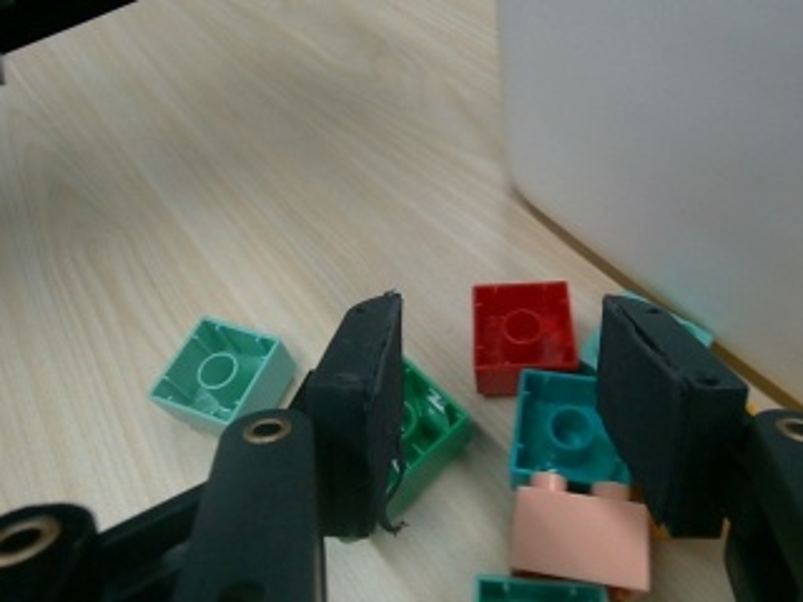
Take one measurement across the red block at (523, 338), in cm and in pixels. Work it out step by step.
Physical size ≈ 3.1 cm
Endpoints: (476, 340), (574, 336)
Apparent size = sqrt((574 - 476)^2 + (340 - 336)^2) = 98 px
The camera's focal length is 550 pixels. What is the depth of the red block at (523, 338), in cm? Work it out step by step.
Distance = focal length * physical size / apparent size = 550 * 3.1 / 98 = 17.4 cm
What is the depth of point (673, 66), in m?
0.12
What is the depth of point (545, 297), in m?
0.18
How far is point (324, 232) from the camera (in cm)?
23.3
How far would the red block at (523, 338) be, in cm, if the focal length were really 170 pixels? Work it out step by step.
Distance = focal length * physical size / apparent size = 170 * 3.1 / 98 = 5.4 cm
